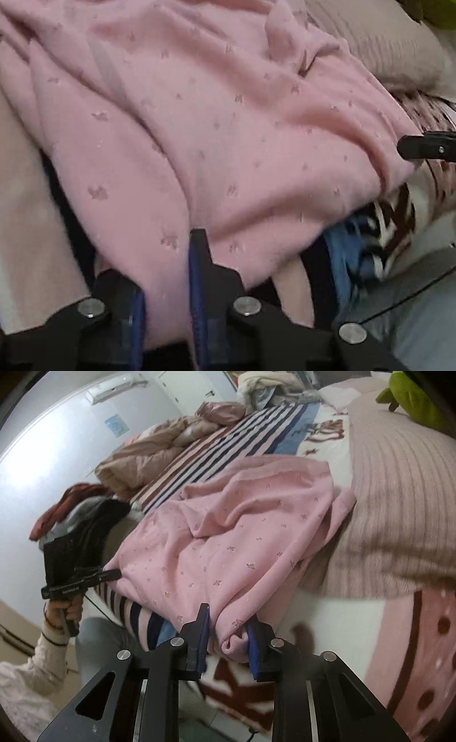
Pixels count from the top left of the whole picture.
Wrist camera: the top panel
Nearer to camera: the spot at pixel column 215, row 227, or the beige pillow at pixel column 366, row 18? The spot at pixel column 215, row 227.
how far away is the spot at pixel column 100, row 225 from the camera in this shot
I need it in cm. About 11.0 centimeters.
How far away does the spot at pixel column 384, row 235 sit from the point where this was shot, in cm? About 27.9 centimeters.
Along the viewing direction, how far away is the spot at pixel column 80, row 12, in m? About 0.189 meters.
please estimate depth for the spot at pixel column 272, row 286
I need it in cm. About 18.2 centimeters.
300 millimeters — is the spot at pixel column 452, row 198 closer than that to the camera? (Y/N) N.
